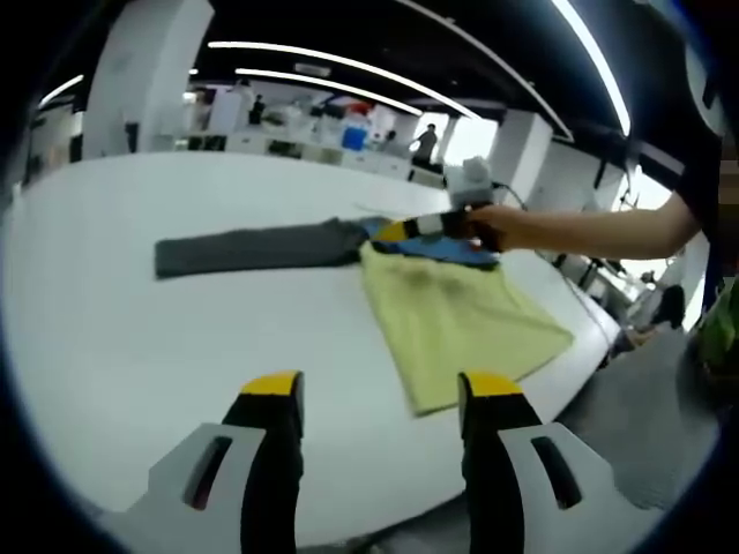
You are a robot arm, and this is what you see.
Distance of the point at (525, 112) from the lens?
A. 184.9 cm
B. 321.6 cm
B
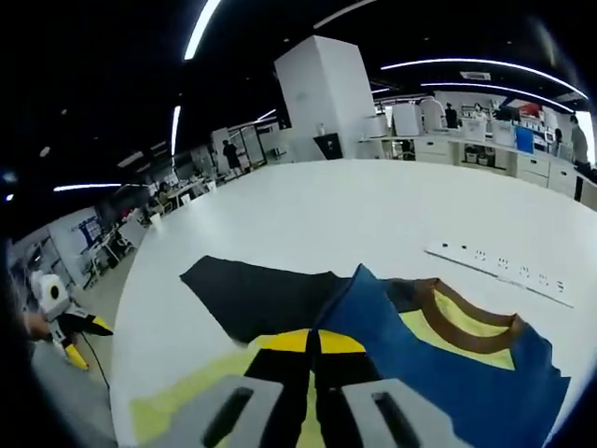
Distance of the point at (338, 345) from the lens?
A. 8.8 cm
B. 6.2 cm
A
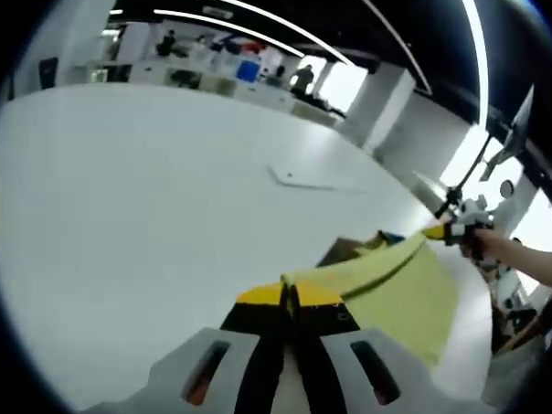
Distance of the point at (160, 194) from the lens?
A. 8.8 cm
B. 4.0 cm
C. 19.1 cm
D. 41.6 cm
C
